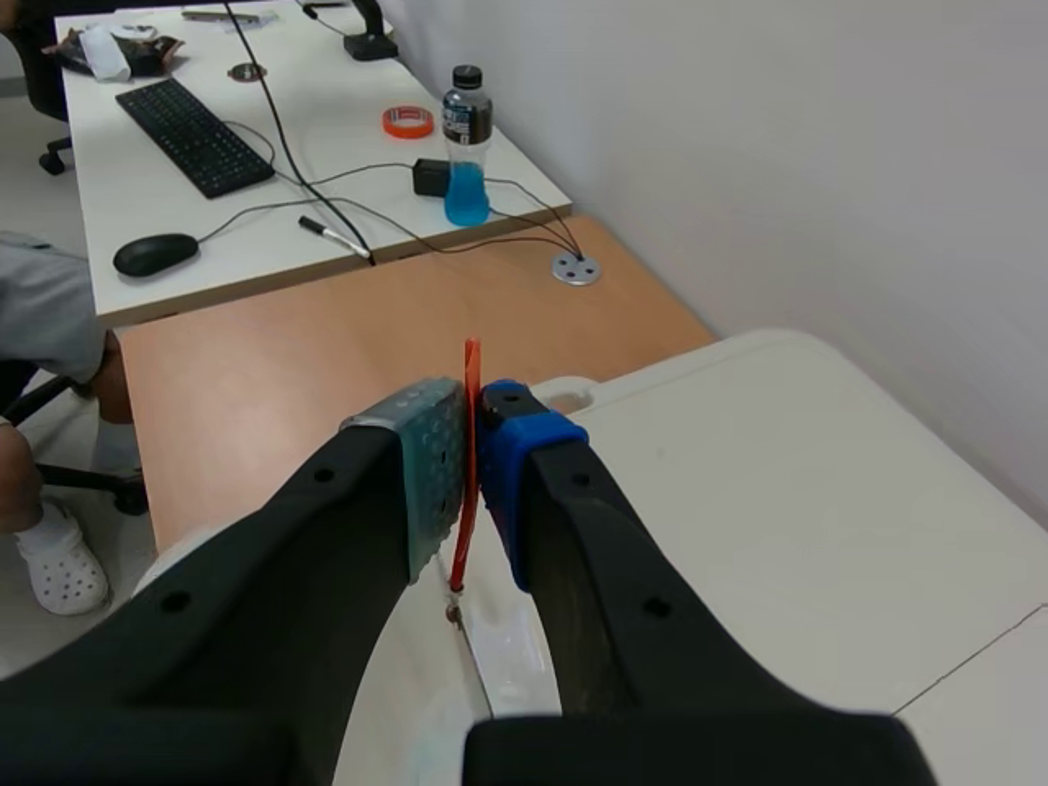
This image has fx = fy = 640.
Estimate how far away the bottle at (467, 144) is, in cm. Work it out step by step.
Physical size: about 22.3 cm
Edge pixels: (467, 66), (467, 225)
Apparent size = 225 - 66 = 159 px
Depth = focal length * physical size / apparent size = 640 * 22.3 / 159 = 89.8 cm
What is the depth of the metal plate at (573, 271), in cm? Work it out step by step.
Physical size: about 7.2 cm
Edge pixels: (552, 265), (600, 275)
Apparent size = sqrt((600 - 552)^2 + (275 - 265)^2) = 49 px
Depth = focal length * physical size / apparent size = 640 * 7.2 / 49 = 94.0 cm
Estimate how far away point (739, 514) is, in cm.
42.5
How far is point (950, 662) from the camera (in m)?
0.369
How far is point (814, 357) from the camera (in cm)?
52.9
